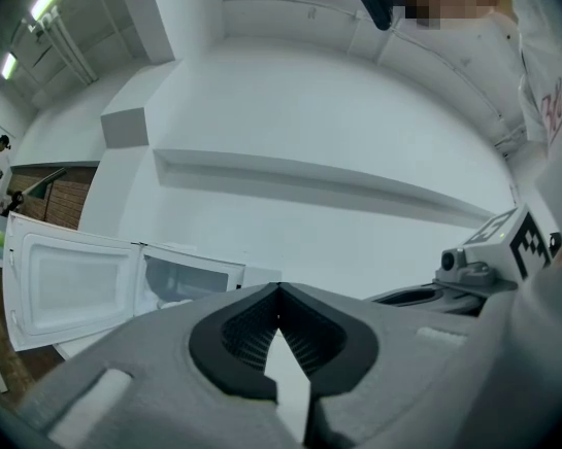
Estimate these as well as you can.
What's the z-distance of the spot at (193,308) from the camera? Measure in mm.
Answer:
67 millimeters
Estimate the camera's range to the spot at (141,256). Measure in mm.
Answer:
383 millimeters
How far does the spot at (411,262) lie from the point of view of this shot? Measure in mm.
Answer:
826 millimeters
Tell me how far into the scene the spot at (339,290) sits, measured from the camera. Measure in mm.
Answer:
764 millimeters
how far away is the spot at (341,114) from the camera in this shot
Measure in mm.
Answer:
790 millimeters
